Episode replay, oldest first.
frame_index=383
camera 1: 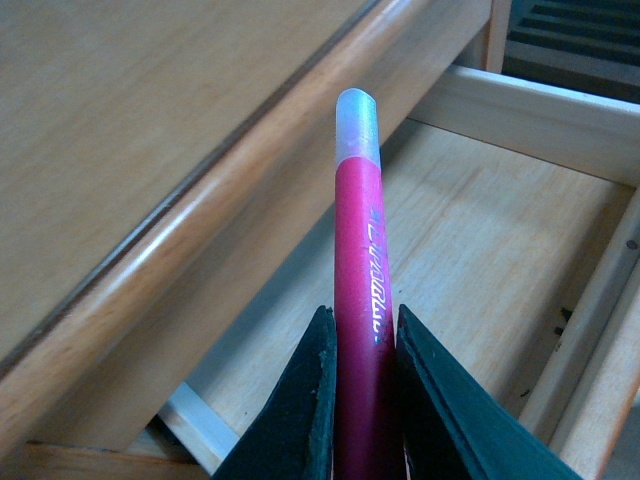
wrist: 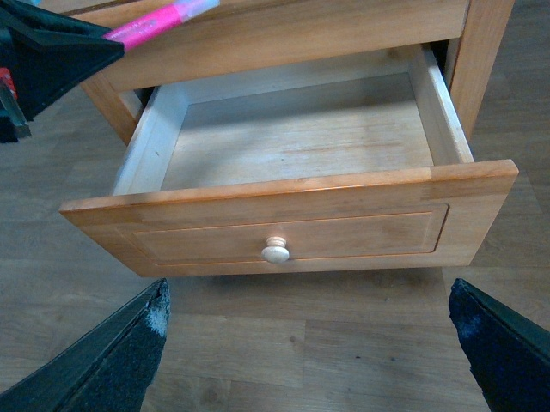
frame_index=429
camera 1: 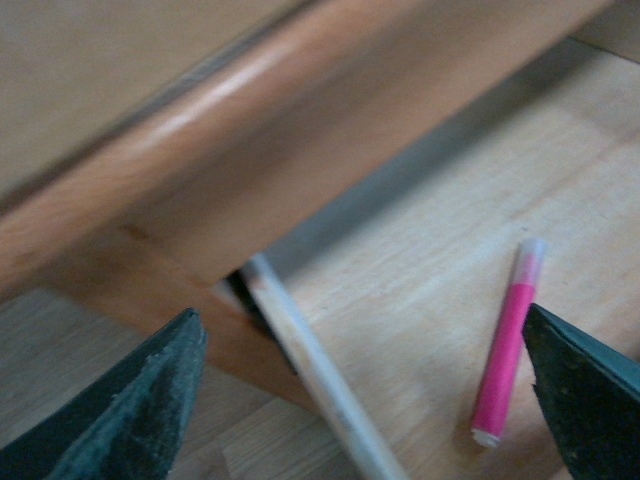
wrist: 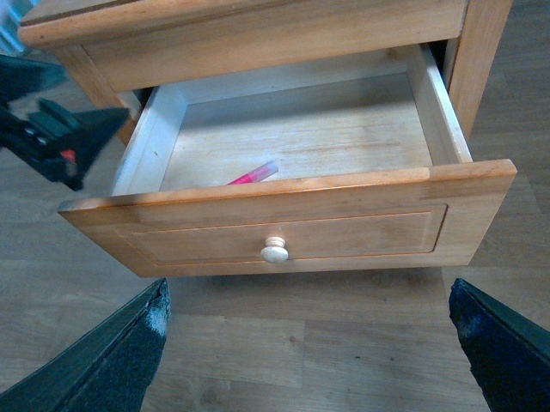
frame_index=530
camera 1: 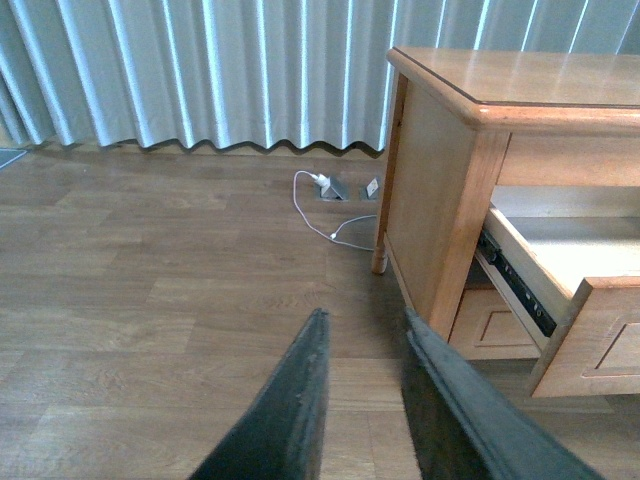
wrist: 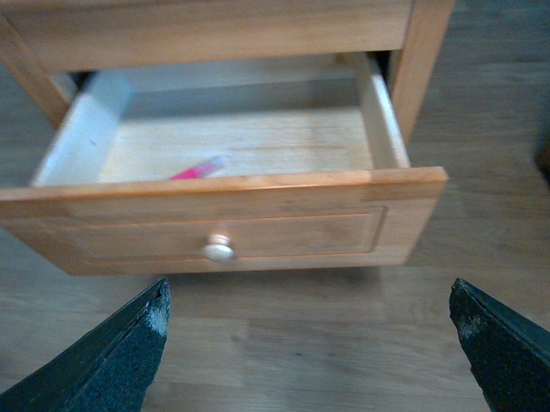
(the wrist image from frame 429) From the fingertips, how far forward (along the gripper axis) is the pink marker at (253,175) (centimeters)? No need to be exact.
Along the tool axis, the pink marker at (253,175) sits beyond the tool tip by 29 cm.
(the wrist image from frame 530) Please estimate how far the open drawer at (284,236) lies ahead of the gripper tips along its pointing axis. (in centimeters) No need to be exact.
In the gripper's forward direction, the gap from the tips to the open drawer at (284,236) measures 18 cm.
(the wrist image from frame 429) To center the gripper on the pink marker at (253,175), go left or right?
For alignment with the pink marker at (253,175), the direction of travel is left.
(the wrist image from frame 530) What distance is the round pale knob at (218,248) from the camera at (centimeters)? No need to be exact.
The round pale knob at (218,248) sits 30 cm from the camera.
